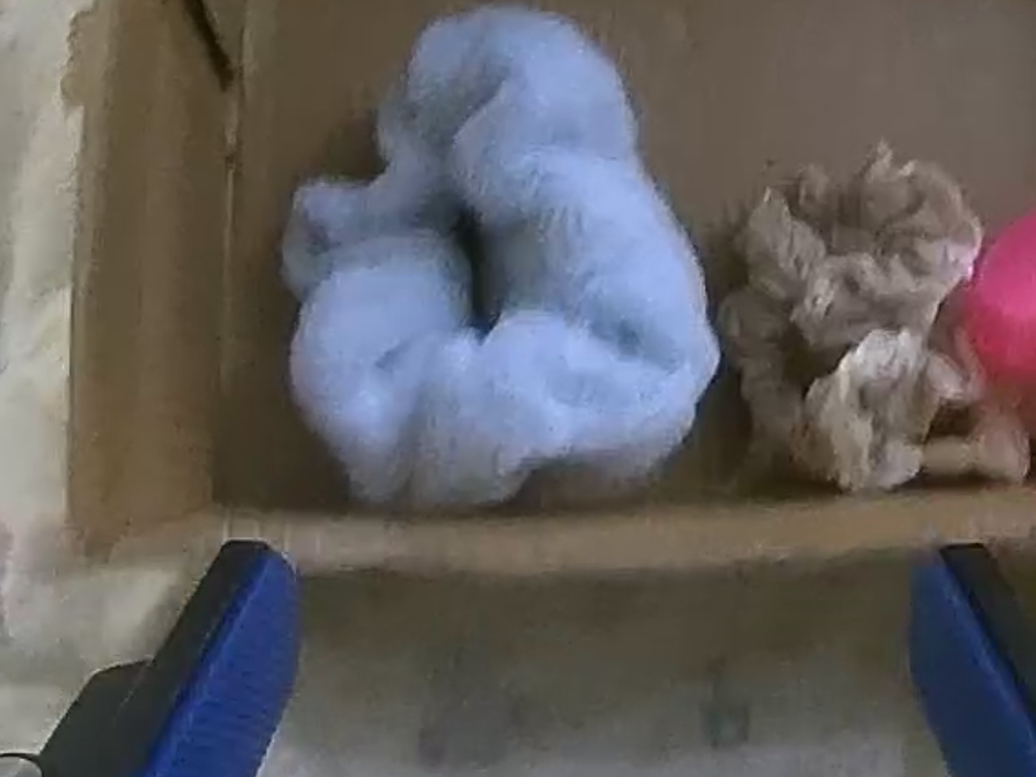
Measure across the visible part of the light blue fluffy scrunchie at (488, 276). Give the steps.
True span ≈ 8.0 cm
Edge pixels: (284, 281), (686, 231)
Span in the image = sqrt((686 - 284)^2 + (281 - 231)^2) = 405 px
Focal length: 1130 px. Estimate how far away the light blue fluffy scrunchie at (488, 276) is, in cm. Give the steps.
Depth = focal length * true span / span in the image = 1130 * 8.0 / 405 = 22.3 cm
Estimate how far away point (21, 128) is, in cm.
25.2
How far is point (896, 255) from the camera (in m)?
0.223
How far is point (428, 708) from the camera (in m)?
0.197
